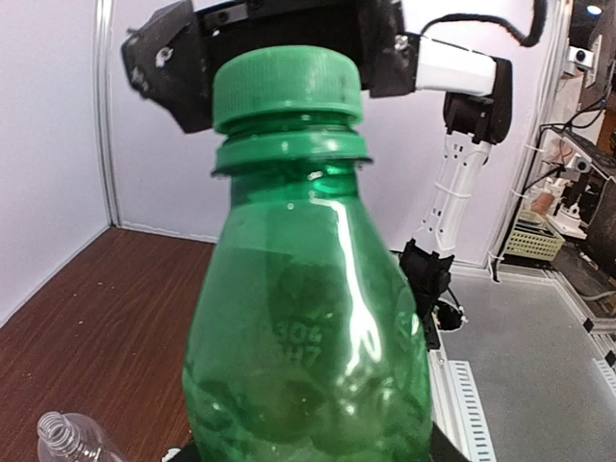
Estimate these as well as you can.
Prompt: I want to know how far the surface at <180, 415> is from the camera. Give it in m.
Response: approx. 0.35 m

Prompt: Camera distance of the surface at <474, 290> (m)?
Response: approx. 0.67 m

Prompt: Which is nearer in depth, the surface at <114, 407> or the surface at <366, 187>?
Response: the surface at <114, 407>

